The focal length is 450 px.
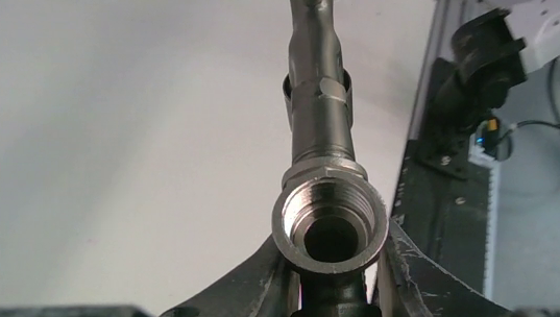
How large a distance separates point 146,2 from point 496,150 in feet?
1.583

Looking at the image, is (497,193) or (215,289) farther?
(497,193)

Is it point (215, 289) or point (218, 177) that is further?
point (218, 177)

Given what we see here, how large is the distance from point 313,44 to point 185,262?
0.984 feet

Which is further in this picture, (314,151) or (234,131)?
(234,131)

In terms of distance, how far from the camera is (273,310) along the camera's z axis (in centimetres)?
8.2

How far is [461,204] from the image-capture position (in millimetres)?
508

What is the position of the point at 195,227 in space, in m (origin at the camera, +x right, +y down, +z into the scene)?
(-0.077, 0.065, 0.433)

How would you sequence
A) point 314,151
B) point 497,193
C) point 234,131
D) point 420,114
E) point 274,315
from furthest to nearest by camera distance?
point 420,114 → point 497,193 → point 234,131 → point 314,151 → point 274,315

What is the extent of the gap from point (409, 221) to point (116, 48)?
0.375 m

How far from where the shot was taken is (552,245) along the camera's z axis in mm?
510

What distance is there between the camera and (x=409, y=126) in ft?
1.845

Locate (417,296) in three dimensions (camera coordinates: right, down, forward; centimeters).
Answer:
(2.5, 2.6, 7.9)

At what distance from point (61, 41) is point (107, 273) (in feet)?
0.867

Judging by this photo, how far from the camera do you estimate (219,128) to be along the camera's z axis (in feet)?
1.633

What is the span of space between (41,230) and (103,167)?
0.076m

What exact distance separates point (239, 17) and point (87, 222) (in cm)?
32.0

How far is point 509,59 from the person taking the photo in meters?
0.449

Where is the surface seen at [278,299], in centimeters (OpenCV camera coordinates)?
(0.0, 2.8, 8.9)

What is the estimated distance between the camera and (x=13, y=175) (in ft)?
1.394

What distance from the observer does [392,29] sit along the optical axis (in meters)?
0.659

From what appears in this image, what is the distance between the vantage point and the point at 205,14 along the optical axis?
1.916 ft

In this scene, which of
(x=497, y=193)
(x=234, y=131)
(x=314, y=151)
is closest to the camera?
(x=314, y=151)
